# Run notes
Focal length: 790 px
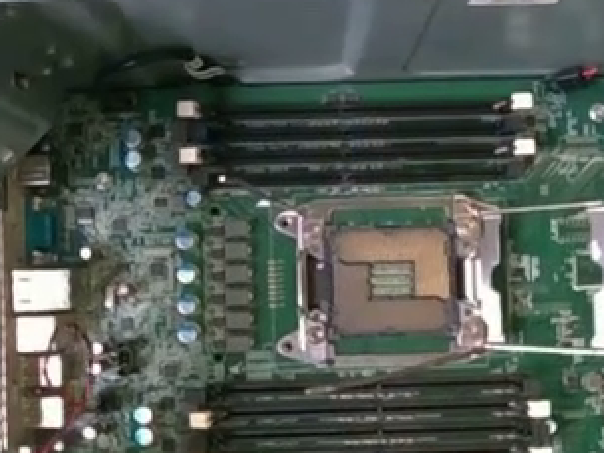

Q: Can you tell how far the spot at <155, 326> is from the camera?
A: about 35.9 cm
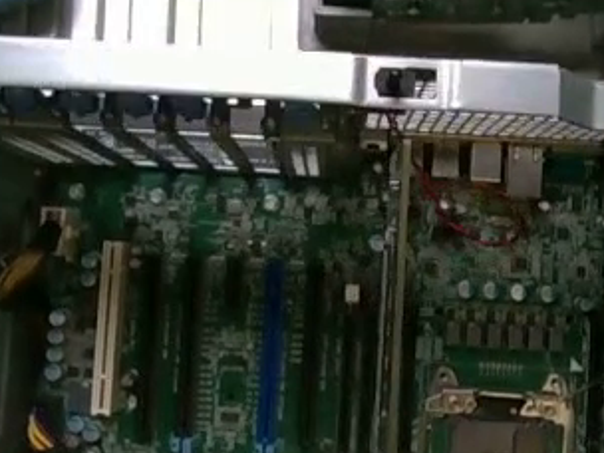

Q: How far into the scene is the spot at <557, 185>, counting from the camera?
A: about 39.9 cm
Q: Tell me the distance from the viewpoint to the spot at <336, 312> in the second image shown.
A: about 39.8 cm
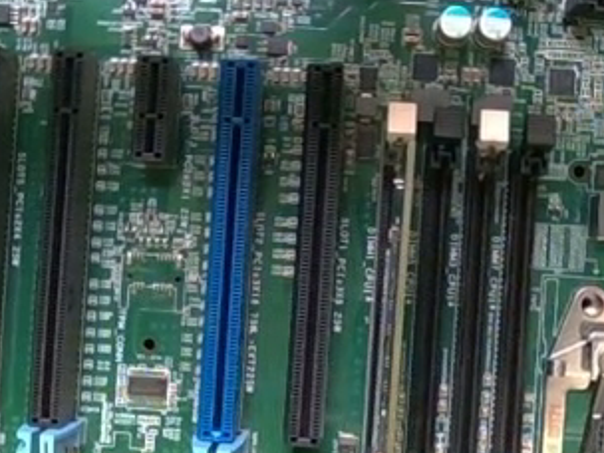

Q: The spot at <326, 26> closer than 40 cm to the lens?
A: yes
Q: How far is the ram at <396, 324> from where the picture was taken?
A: about 18.2 cm
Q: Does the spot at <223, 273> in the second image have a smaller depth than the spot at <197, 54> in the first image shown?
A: no
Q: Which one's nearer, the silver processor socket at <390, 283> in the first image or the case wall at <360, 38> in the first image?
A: the case wall
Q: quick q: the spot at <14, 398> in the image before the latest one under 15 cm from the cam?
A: no
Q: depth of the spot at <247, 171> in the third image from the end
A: about 36.0 cm
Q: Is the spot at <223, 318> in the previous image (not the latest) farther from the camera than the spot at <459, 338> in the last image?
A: yes
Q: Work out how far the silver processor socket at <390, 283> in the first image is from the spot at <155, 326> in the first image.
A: about 10.9 cm
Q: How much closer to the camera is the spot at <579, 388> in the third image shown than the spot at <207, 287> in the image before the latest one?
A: 21.5 cm
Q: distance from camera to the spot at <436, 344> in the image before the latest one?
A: about 39.7 cm
